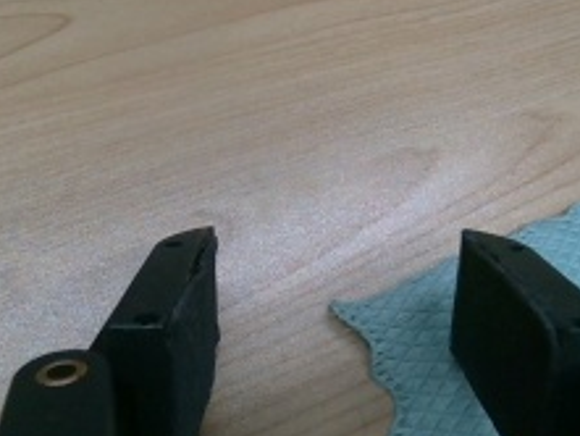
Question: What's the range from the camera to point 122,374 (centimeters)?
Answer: 6.8 centimeters

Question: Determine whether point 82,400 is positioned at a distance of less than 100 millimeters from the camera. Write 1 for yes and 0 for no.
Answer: 1

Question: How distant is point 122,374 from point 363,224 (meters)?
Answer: 0.068 meters

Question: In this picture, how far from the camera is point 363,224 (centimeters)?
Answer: 12.3 centimeters

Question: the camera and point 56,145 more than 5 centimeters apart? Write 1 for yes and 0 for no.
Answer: 1

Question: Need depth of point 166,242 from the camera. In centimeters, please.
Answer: 9.0 centimeters

